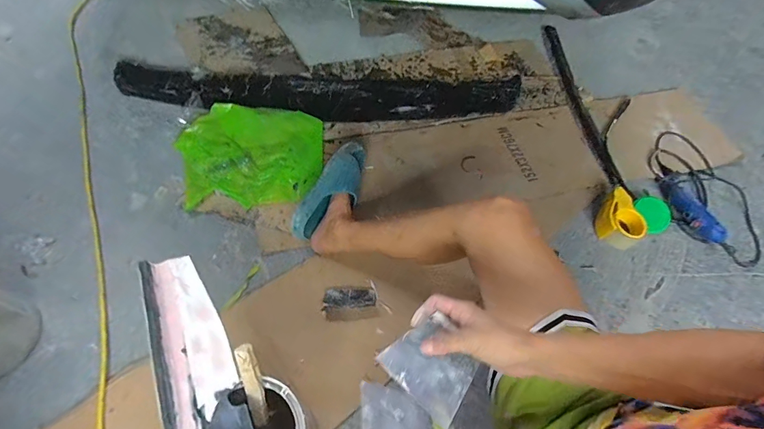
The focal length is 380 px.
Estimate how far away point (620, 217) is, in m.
0.92
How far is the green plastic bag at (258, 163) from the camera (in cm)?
98.9
